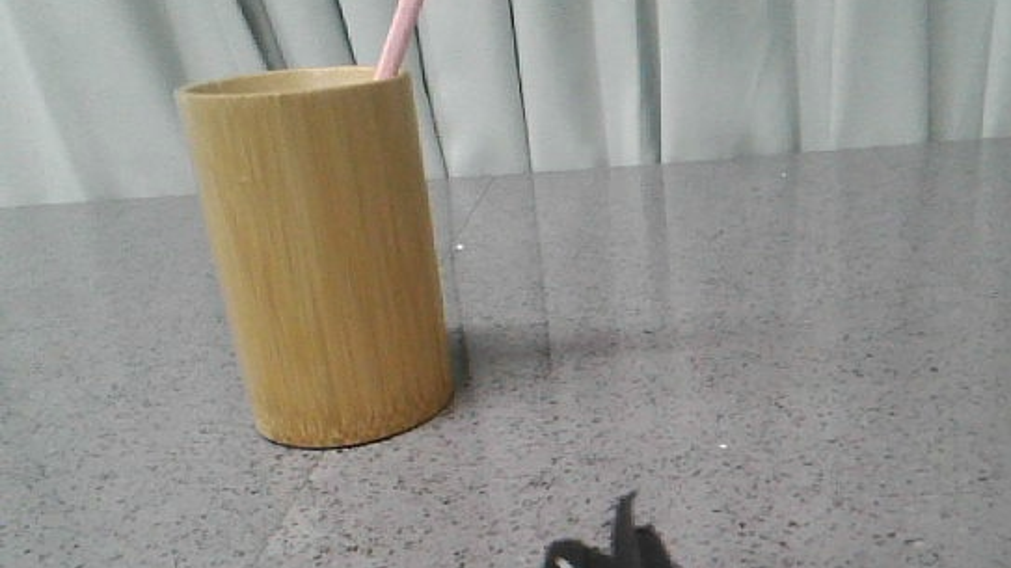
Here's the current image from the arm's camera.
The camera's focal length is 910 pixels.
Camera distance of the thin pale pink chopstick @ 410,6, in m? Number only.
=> 0.319
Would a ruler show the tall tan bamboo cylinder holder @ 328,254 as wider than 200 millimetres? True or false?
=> false
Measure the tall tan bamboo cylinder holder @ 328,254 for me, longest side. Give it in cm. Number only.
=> 14.9
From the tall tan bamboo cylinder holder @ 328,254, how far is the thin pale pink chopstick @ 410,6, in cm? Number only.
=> 9.0
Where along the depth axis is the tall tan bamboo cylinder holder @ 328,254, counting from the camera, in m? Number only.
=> 0.319
